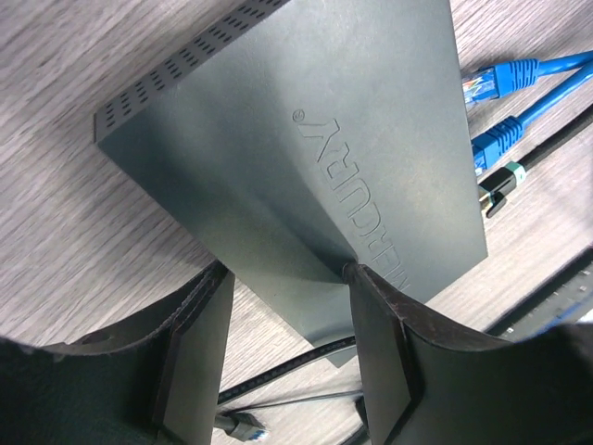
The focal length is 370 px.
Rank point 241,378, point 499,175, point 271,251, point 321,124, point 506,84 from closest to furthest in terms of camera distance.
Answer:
point 321,124 < point 271,251 < point 506,84 < point 499,175 < point 241,378

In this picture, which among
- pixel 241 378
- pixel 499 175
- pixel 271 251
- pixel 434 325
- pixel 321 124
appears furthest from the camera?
pixel 241 378

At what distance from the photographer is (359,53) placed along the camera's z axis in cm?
9.5

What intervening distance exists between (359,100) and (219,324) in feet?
0.27

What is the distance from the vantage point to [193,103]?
8.6 cm

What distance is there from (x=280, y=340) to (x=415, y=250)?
8.9cm

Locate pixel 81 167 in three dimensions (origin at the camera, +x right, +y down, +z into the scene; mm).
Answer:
(-65, -17, 108)

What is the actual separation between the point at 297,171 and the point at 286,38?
36 millimetres

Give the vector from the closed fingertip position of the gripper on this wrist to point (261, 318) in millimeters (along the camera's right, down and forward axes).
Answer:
(-14, 28, 31)

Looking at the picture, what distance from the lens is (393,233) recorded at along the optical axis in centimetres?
14.5

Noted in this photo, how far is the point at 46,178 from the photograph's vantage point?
0.347ft

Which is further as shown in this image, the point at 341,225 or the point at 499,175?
the point at 499,175

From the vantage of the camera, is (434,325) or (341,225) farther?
(341,225)

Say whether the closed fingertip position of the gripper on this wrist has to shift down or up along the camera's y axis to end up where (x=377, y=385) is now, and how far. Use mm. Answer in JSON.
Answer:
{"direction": "down", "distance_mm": 26}

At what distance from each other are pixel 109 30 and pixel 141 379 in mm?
86

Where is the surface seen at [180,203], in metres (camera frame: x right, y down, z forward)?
(-0.032, -0.006, 0.100)

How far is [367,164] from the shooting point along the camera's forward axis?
119mm

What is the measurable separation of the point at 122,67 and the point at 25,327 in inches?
3.91

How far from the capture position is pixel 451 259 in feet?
0.58

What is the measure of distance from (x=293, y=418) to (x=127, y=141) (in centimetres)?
23.3

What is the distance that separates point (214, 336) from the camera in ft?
0.38

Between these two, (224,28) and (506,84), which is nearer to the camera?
(224,28)

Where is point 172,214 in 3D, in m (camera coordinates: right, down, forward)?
(-0.035, -0.003, 0.101)

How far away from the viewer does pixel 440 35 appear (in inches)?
4.01

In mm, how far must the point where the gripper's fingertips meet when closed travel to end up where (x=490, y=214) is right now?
100

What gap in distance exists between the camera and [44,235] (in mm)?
114

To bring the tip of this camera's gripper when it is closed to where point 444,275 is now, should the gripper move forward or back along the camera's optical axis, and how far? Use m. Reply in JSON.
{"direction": "forward", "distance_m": 0.033}
